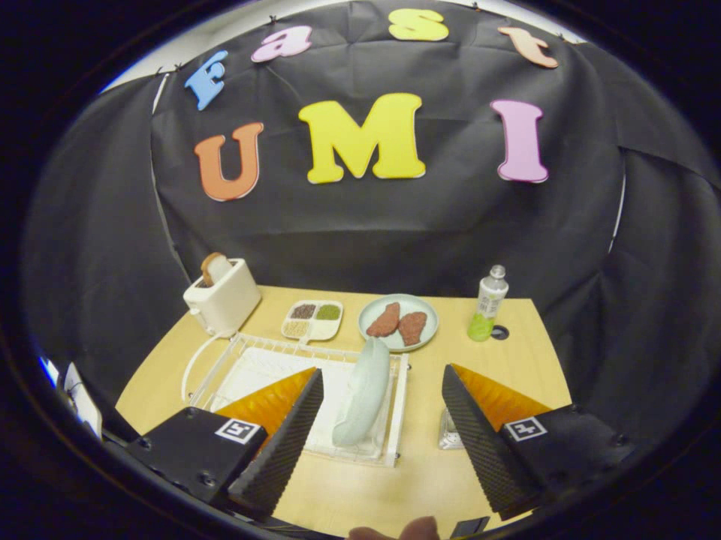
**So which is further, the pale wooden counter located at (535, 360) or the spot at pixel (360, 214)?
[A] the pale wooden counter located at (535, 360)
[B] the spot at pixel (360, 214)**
[B]

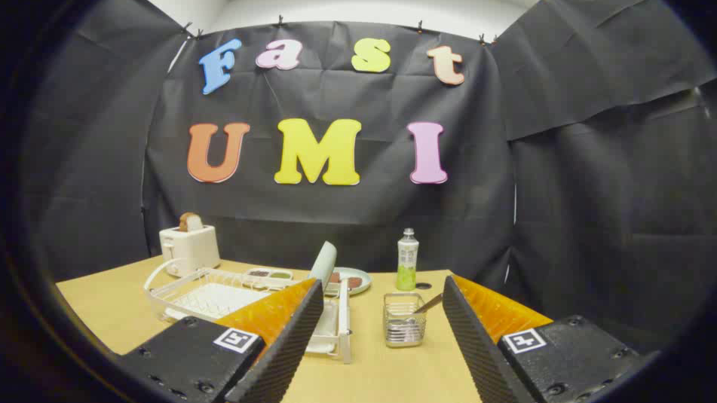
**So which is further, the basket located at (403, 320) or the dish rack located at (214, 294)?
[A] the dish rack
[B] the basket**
[A]

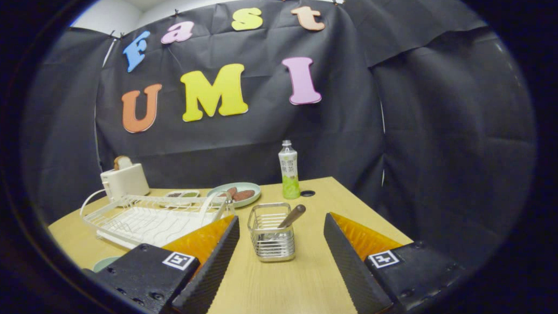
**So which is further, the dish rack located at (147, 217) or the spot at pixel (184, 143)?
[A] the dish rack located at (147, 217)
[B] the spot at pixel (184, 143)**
[B]

